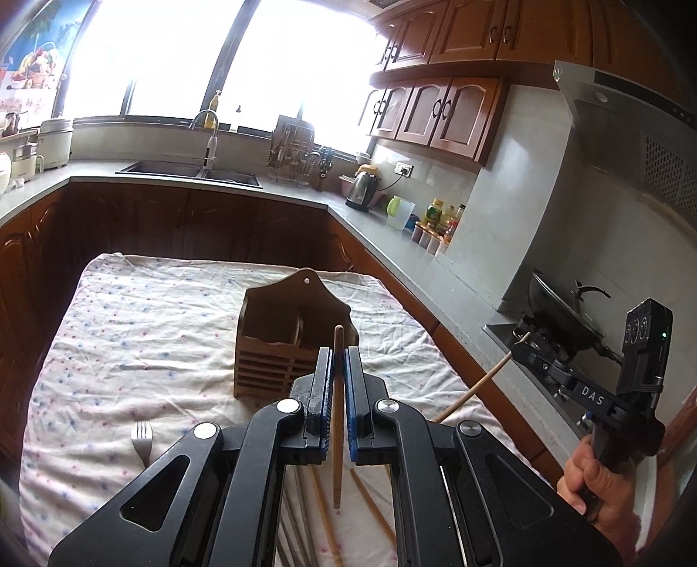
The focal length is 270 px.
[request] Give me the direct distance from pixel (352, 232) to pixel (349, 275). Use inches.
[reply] 16.8 in
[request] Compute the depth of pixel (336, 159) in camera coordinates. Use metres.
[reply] 1.767 m
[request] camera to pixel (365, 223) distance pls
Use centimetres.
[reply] 125.9 cm
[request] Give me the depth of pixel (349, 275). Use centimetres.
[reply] 76.0 cm
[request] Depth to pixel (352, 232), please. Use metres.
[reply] 1.134 m
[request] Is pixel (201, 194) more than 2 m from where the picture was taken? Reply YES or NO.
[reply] NO
